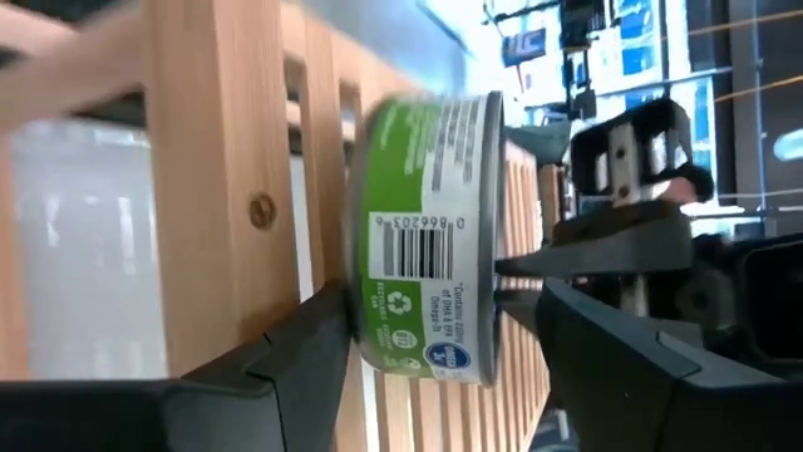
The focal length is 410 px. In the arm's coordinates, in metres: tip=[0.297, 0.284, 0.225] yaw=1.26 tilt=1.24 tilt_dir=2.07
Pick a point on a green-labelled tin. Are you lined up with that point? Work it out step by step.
Green-labelled tin: at (427, 239)
Going straight down, the gripper lands at: (62, 343)
Gap right in the picture ≈ -0.020 m (measured in the arm's xy plane; from this camera angle, the point appears right of the landing spot)
Gap up in the picture ≈ 0.009 m
Picture right, in the arm's axes = (cos(yaw), sin(yaw)) = (cos(1.26), sin(1.26)) = (0.306, 0.952)
Picture up, in the arm's axes = (-sin(yaw), cos(yaw)) = (-0.952, 0.306)
Move = gap right * picture right + gap up * picture up = -0.020 * (0.306, 0.952) + 0.009 * (-0.952, 0.306) = (-0.015, -0.016) m
Goal = tip + move = (0.297, 0.284) + (-0.015, -0.016) = (0.282, 0.268) m
Distance to move = sqrt((-0.015)^2 + (-0.016)^2) = 0.022 m
Lined up (within 0.02 m)? 0.022 >= 0.02, so no
